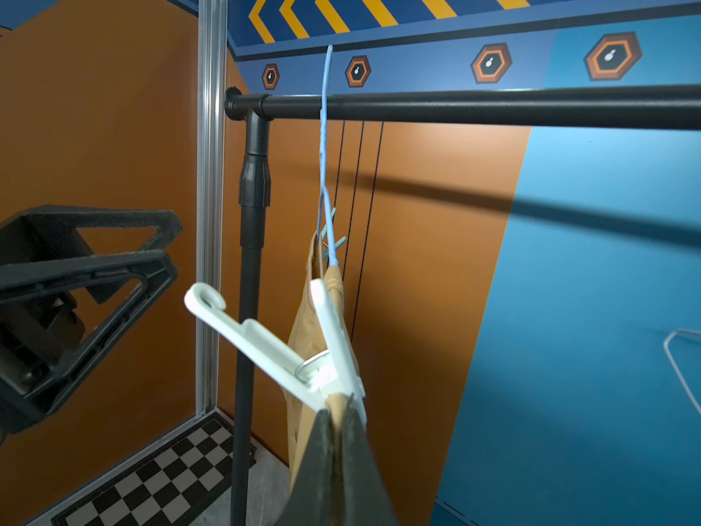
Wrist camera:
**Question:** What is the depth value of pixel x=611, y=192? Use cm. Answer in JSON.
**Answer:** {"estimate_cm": 34.8}

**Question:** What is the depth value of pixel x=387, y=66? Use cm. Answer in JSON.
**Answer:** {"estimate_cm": 44.8}

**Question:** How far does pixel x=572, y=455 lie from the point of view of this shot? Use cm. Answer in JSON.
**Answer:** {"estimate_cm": 41.1}

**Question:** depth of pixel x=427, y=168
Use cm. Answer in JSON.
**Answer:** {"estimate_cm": 44.3}

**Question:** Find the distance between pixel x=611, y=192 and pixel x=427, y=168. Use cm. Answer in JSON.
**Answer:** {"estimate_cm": 21.4}

